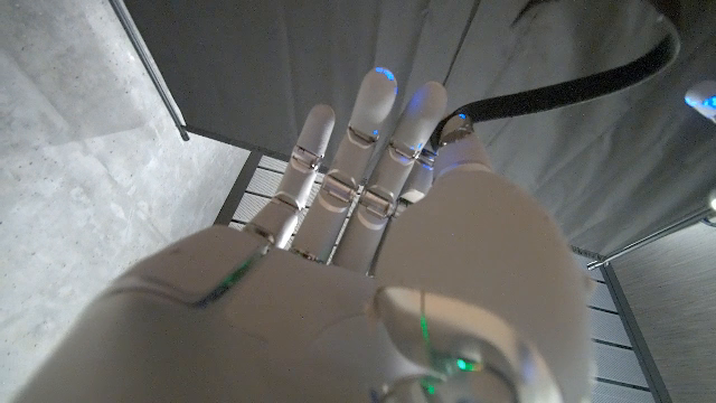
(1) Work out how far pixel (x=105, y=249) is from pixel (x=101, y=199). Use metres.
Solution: 0.147
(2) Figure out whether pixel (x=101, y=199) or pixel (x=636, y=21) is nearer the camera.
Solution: pixel (x=636, y=21)
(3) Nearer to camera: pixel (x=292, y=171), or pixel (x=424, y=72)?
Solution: pixel (x=292, y=171)
